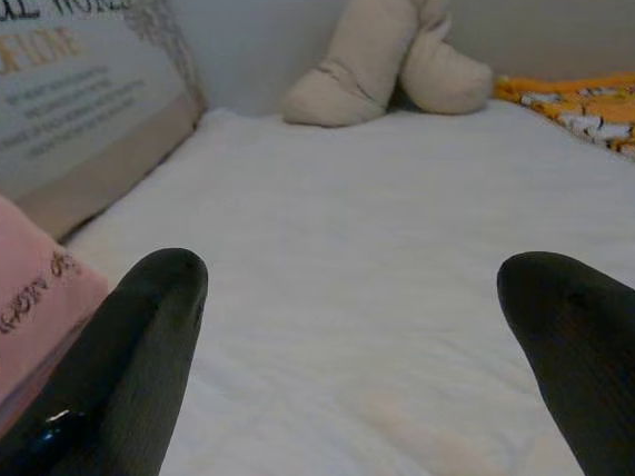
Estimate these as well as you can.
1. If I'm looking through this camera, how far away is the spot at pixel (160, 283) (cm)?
Looks like 8.3 cm.
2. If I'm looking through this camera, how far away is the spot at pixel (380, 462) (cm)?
Looks like 27.0 cm.
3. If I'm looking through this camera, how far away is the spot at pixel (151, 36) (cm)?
Looks like 89.4 cm.
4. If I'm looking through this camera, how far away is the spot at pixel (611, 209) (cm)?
Looks like 53.1 cm.
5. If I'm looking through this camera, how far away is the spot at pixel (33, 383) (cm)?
Looks like 32.5 cm.
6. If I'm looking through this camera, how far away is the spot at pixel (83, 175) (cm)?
Looks like 60.9 cm.
